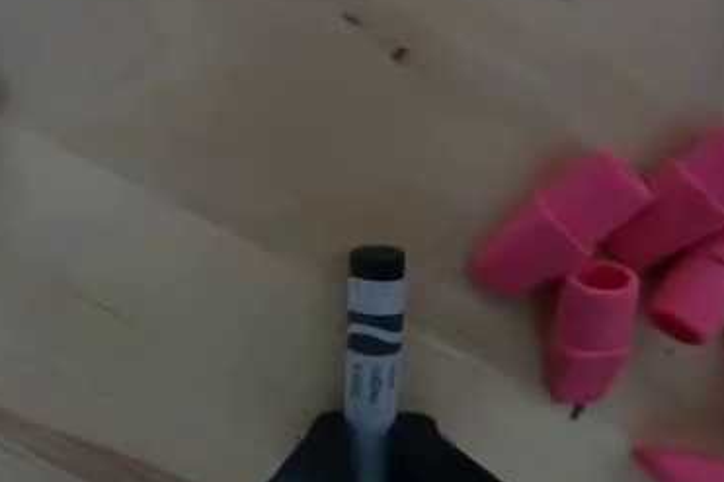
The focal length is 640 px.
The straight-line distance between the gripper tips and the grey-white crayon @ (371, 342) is 2.4 centimetres.
